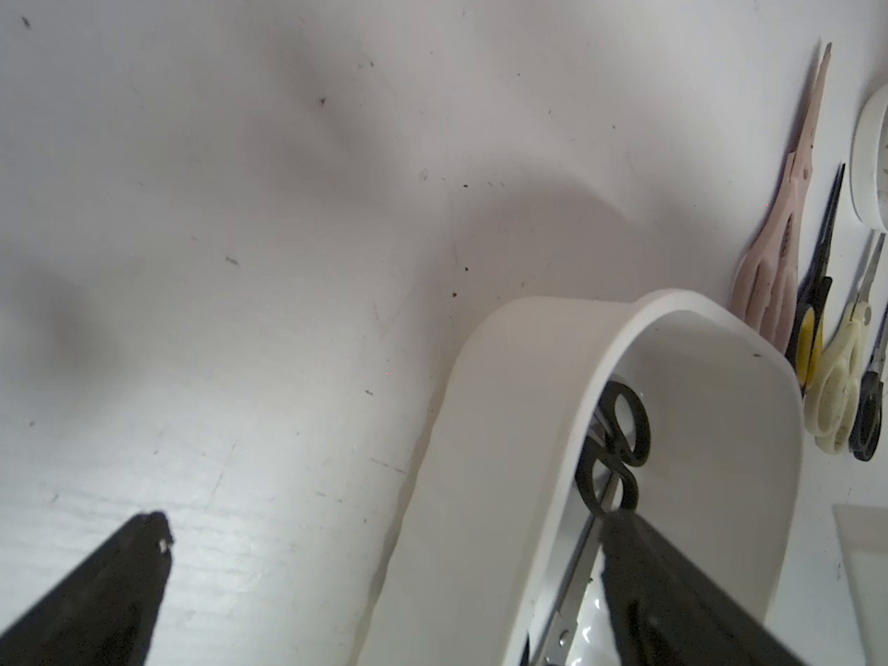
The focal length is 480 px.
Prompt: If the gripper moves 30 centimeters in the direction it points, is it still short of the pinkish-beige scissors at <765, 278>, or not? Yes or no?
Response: No.

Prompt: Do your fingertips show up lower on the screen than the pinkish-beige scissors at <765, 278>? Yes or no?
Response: Yes.

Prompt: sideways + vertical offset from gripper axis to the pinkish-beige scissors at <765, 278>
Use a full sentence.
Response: In the gripper's own frame, pointing the fingers straight at the pinkish-beige scissors at <765, 278> calls for a shift of 9.6 inches right and 2.3 inches down.

